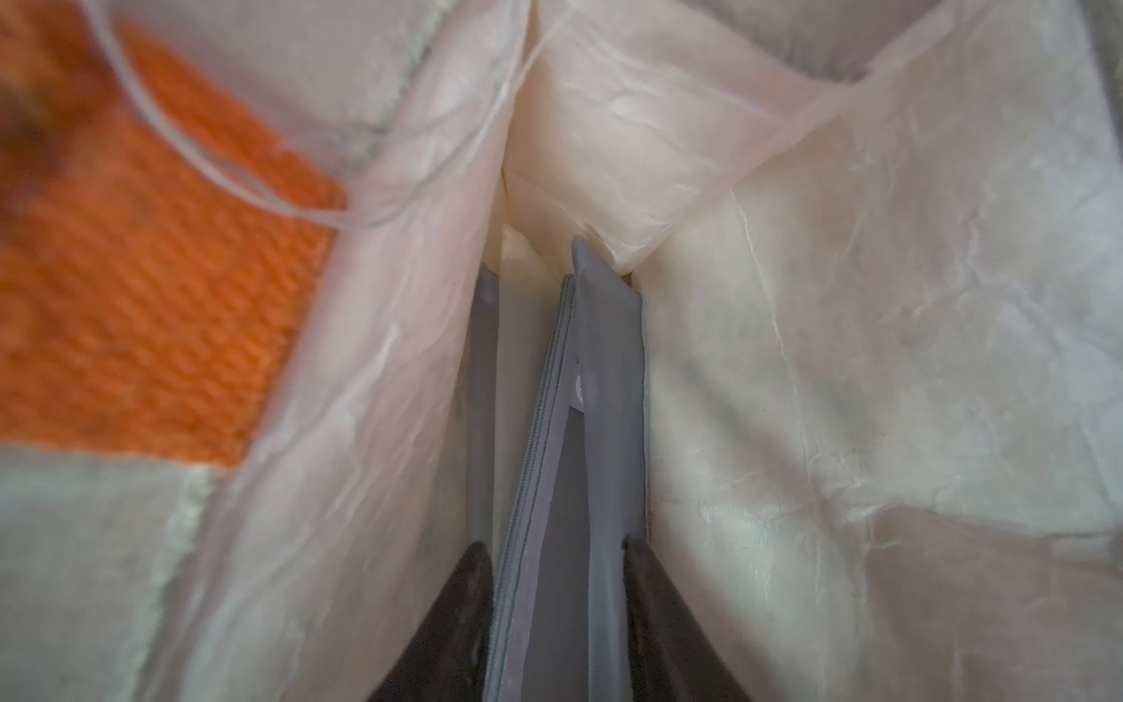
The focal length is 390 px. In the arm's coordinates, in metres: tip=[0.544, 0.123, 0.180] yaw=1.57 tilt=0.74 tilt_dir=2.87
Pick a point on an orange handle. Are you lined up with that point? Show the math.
Orange handle: at (153, 273)
Going straight down, the gripper lands at: (528, 535)
Error right in the picture ≈ -0.058 m
Error up in the picture ≈ 0.042 m
Picture right, in the arm's axes = (cos(yaw), sin(yaw)) = (cos(1.57), sin(1.57)) = (0.001, 1.000)
Picture up, in the arm's axes = (-sin(yaw), cos(yaw)) = (-1.000, 0.001)
Move = error right * picture right + error up * picture up = -0.058 * (0.001, 1.000) + 0.042 * (-1.000, 0.001) = (-0.042, -0.058) m
Target = tip + move = (0.544, 0.123) + (-0.042, -0.058) = (0.502, 0.065) m
Length of the move = sqrt((-0.042)^2 + (-0.058)^2) = 0.072 m
Lined up (within 0.02 m)? 0.072 >= 0.02, so no
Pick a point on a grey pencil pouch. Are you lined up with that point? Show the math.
Grey pencil pouch: at (600, 375)
Going straight down, the gripper lands at: (528, 535)
Error right in the picture ≈ 0.043 m
Error up in the picture ≈ 0.060 m
Picture right, in the arm's axes = (cos(yaw), sin(yaw)) = (cos(1.57), sin(1.57)) = (0.001, 1.000)
Picture up, in the arm's axes = (-sin(yaw), cos(yaw)) = (-1.000, 0.001)
Move = error right * picture right + error up * picture up = 0.043 * (0.001, 1.000) + 0.060 * (-1.000, 0.001) = (-0.060, 0.043) m
Target = tip + move = (0.544, 0.123) + (-0.060, 0.043) = (0.484, 0.166) m
Length of the move = sqrt((-0.060)^2 + 0.043^2) = 0.074 m
Lined up (within 0.02 m)? 0.074 >= 0.02, so no
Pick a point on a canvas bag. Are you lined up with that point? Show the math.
Canvas bag: at (848, 295)
Going straight down, the gripper lands at: (528, 535)
Error right in the picture ≈ 0.117 m
Error up in the picture ≈ 0.080 m
Picture right, in the arm's axes = (cos(yaw), sin(yaw)) = (cos(1.57), sin(1.57)) = (0.001, 1.000)
Picture up, in the arm's axes = (-sin(yaw), cos(yaw)) = (-1.000, 0.001)
Move = error right * picture right + error up * picture up = 0.117 * (0.001, 1.000) + 0.080 * (-1.000, 0.001) = (-0.080, 0.117) m
Target = tip + move = (0.544, 0.123) + (-0.080, 0.117) = (0.464, 0.240) m
Length of the move = sqrt((-0.080)^2 + 0.117^2) = 0.142 m
Lined up (within 0.02 m)? 0.142 >= 0.02, so no
